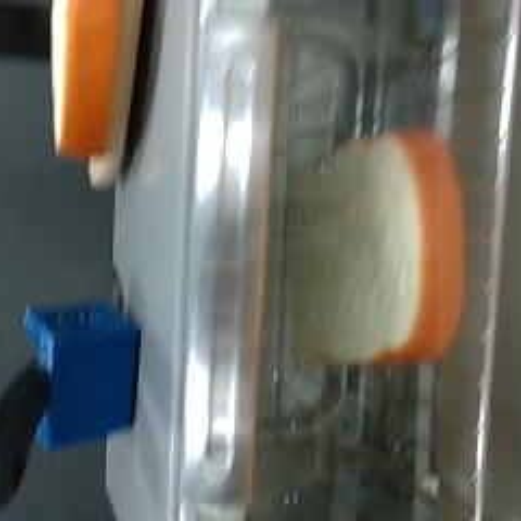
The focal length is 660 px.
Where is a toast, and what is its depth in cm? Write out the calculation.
Pixel: (378, 250)
Opposite edges: (375, 137), (375, 363)
Size in pixels = 363 - 137 = 226 px
True size ≈ 10.0 cm
Depth = focal length · true size / size in pixels = 660 · 10.0 / 226 = 29.2 cm
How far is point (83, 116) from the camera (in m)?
0.281
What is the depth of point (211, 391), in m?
0.184
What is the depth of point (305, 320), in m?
0.358
